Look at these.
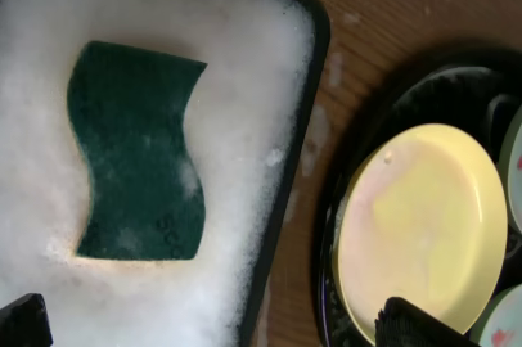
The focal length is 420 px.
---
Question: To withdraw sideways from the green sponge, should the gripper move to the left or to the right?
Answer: right

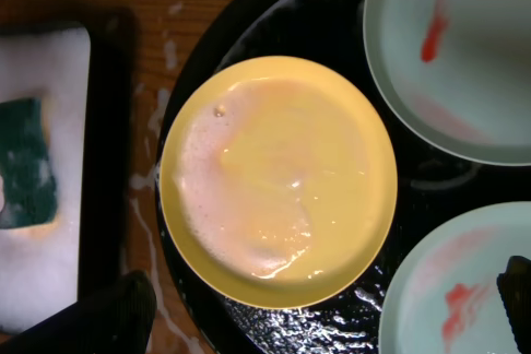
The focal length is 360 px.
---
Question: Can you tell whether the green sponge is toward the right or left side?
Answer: left

